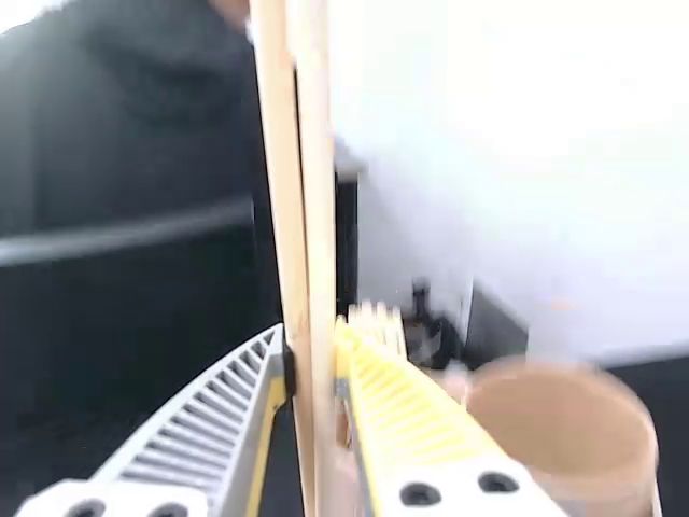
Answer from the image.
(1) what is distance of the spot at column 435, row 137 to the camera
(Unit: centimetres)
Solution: 128.5 centimeters.
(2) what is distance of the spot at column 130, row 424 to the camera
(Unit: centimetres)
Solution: 47.4 centimeters.
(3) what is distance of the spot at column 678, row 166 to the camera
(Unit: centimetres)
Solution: 73.6 centimeters.
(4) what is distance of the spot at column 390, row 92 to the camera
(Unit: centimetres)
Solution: 144.5 centimeters.
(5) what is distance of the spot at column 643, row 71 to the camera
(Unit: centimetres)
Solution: 74.9 centimeters.
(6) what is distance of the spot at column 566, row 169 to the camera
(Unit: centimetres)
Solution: 93.3 centimeters.
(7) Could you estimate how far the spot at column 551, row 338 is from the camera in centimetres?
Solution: 108.2 centimeters.
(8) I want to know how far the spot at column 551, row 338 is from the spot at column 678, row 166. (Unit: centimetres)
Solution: 47.3 centimeters.
